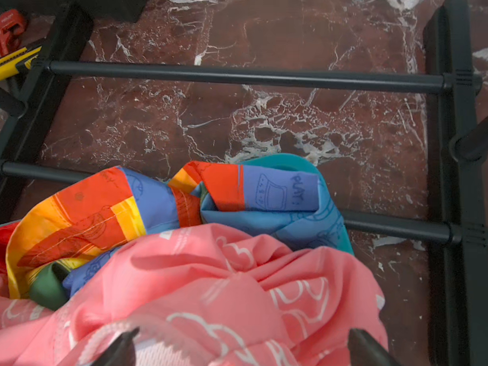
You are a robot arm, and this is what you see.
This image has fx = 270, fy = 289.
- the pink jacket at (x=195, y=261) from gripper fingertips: 5.6 cm
